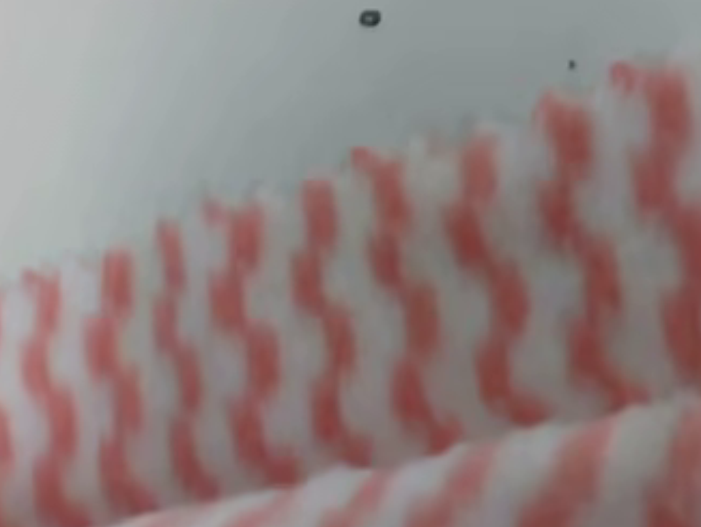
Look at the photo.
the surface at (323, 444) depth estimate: 21 centimetres.
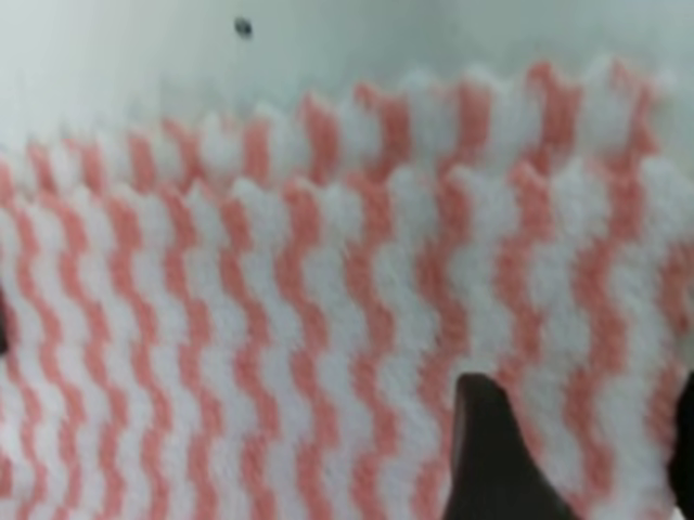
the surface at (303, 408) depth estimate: 16 centimetres.
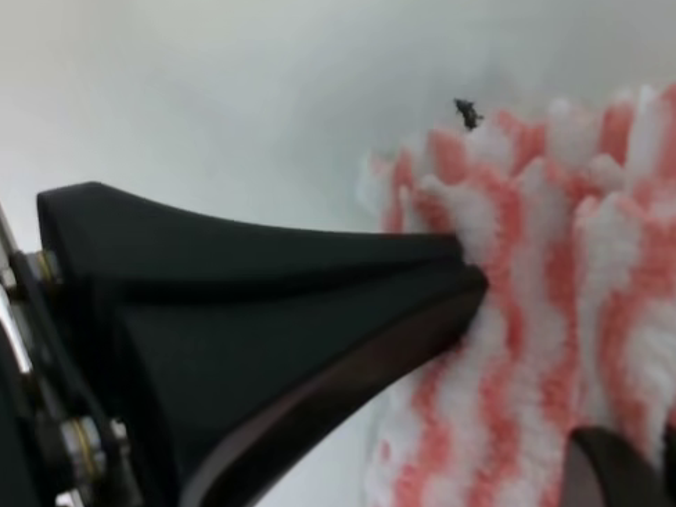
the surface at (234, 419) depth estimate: 10 centimetres.
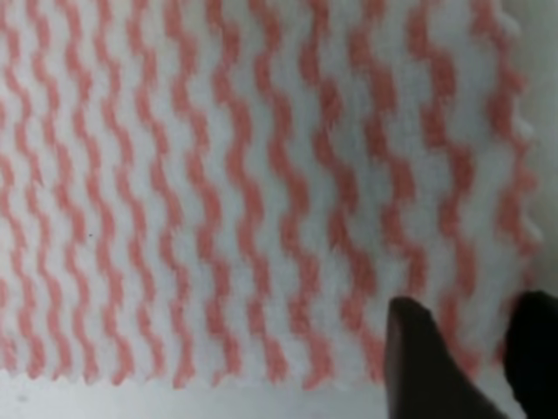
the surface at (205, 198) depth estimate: 16 centimetres.
